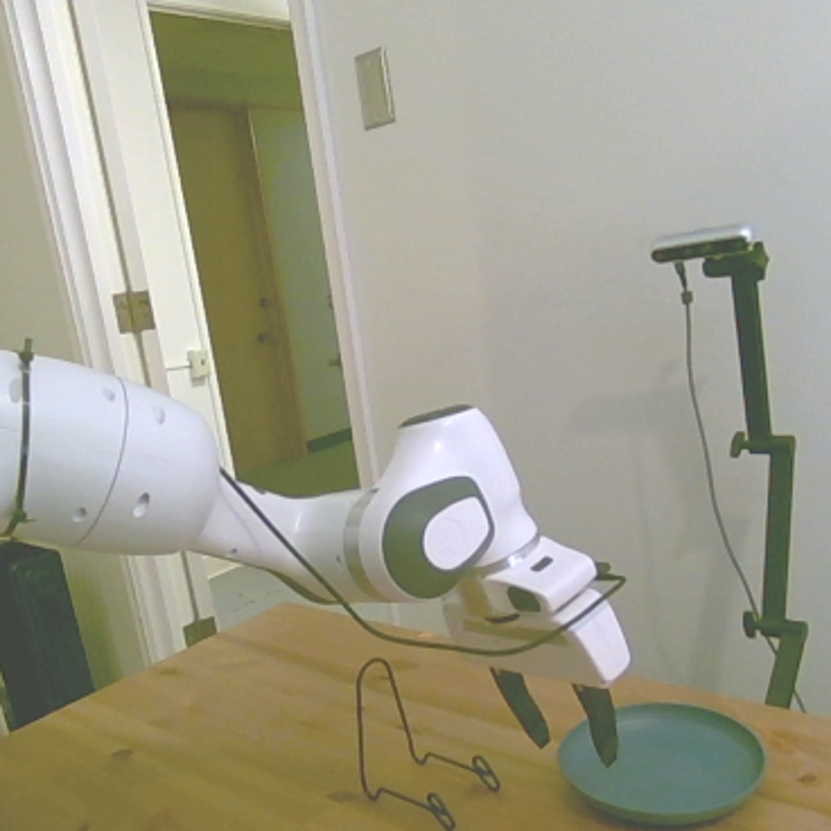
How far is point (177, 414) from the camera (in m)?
0.538
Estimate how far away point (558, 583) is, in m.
0.713
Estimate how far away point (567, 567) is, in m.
0.727
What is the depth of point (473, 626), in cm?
84.0
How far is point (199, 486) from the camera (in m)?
0.541
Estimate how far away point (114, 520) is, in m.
0.514
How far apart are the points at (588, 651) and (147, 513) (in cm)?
36.8
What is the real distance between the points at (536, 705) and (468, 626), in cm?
10.3
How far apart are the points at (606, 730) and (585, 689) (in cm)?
5.1
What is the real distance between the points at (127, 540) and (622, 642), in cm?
40.4
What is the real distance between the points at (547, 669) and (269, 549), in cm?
26.2
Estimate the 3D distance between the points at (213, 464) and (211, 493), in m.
0.018
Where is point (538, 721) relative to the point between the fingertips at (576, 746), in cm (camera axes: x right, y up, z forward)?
-3.2, 1.7, 2.6
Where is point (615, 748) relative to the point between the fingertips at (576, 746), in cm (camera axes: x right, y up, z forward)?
2.7, 0.9, -4.1
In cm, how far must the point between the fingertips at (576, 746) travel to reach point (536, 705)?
5.4
